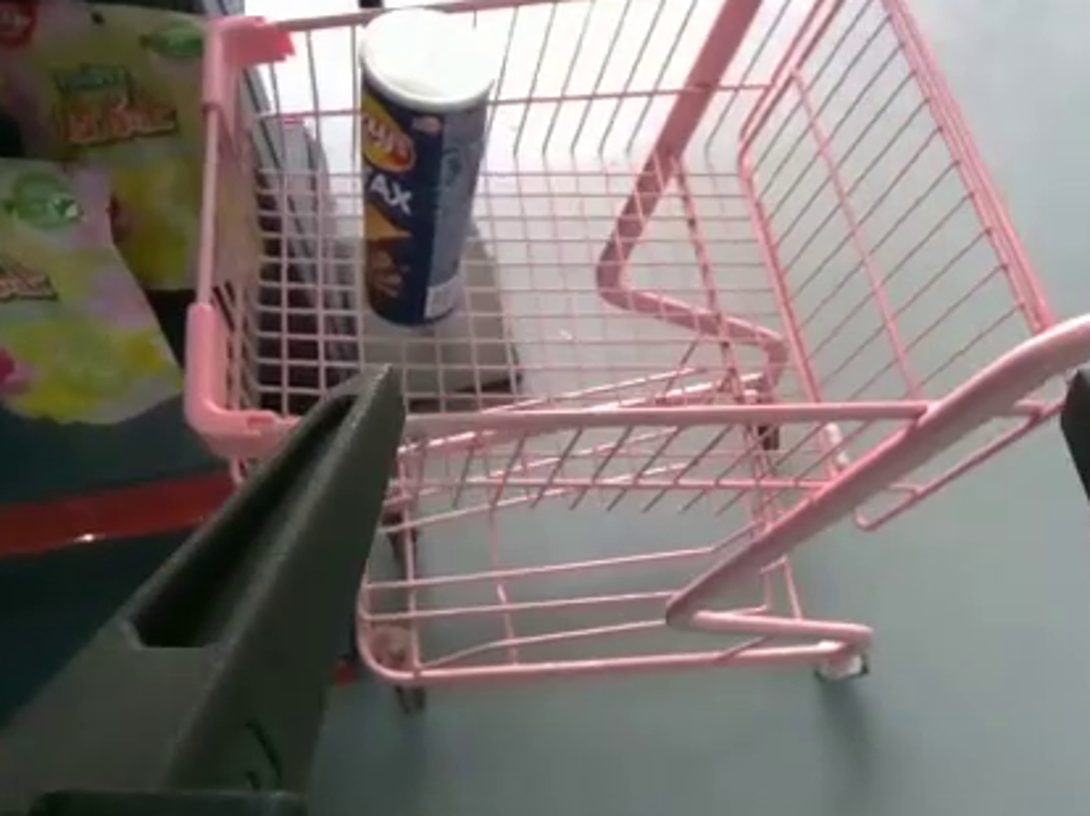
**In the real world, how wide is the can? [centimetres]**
About 6.7 cm.

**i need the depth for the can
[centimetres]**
About 44.6 cm.

